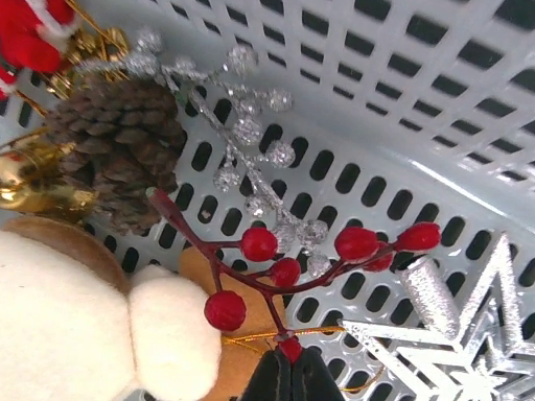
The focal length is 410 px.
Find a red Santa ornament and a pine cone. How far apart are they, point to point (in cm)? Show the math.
Red Santa ornament: pixel (15, 23), depth ≈ 12.6 cm
Pine cone: pixel (119, 122), depth ≈ 11.2 cm
Gap in the image plane ≈ 5.2 cm
Depth gap = 12.6 - 11.2 = 1.4 cm
Distance = sqrt(gap in the image plane^2 + depth gap^2) = sqrt(5.2^2 + 1.4^2) = 5.4 cm
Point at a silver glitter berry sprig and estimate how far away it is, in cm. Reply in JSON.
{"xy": [242, 138], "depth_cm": 13.7}
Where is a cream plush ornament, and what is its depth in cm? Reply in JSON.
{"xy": [54, 339], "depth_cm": 13.3}
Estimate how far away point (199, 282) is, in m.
0.142
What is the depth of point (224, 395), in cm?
14.5
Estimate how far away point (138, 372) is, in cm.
13.9
